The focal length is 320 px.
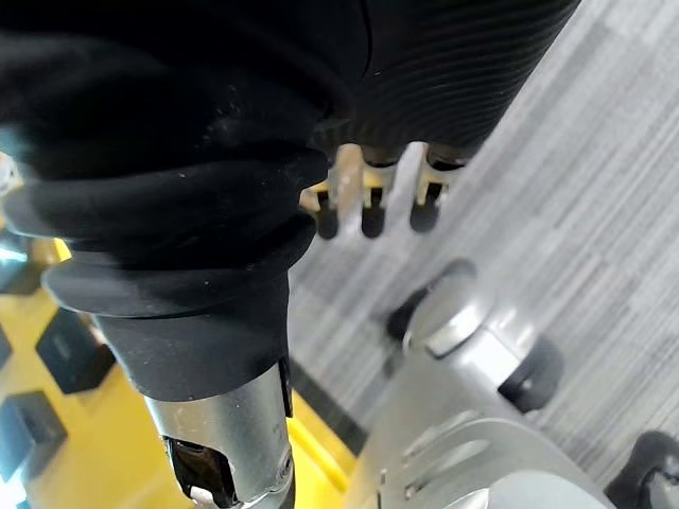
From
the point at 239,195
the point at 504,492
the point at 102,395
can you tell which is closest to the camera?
the point at 239,195

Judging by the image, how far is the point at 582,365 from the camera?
529 millimetres

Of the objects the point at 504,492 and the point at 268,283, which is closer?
the point at 268,283

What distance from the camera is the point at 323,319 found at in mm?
643

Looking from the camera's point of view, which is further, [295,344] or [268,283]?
[295,344]

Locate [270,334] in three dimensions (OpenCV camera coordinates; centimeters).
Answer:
(-1.3, 1.4, 6.7)

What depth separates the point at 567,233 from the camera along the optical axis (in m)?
0.546

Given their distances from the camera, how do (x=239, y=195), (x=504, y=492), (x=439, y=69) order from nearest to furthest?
(x=239, y=195) → (x=439, y=69) → (x=504, y=492)

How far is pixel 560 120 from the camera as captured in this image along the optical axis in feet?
1.858

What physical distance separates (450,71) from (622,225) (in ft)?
2.111

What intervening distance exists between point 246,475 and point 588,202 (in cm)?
67.4

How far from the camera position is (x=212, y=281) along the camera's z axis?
5.3 cm

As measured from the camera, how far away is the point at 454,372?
202 mm

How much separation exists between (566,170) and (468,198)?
164 millimetres

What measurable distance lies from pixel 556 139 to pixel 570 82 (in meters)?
0.109

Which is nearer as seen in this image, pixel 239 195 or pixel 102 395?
pixel 239 195

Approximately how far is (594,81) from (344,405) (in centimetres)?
73.6

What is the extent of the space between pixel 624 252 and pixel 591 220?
0.072m

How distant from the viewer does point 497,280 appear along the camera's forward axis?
565mm

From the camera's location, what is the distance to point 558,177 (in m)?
0.557

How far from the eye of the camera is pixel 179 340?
57mm

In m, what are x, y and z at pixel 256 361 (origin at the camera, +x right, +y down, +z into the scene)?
(-0.015, 0.019, 0.066)

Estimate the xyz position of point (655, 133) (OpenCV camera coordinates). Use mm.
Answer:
(539, -226, 527)
